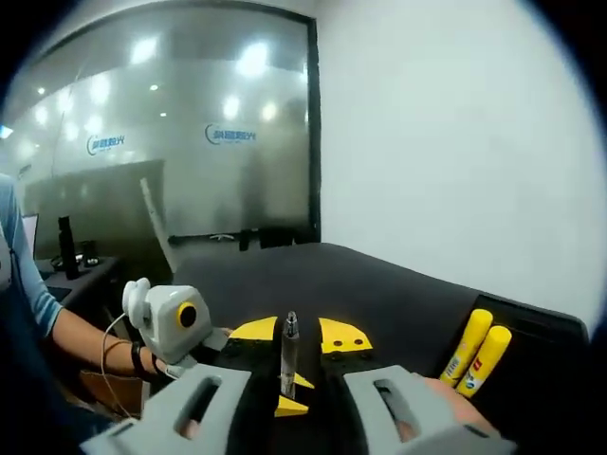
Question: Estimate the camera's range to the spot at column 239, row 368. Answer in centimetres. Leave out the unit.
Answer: 5.7

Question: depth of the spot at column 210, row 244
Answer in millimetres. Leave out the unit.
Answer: 849

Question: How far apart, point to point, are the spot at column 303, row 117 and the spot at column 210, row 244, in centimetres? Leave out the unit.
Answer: 80.5

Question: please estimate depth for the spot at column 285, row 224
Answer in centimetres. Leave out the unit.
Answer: 101.1

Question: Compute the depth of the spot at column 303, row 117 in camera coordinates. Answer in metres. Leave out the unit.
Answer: 0.964

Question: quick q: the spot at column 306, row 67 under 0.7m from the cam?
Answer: No

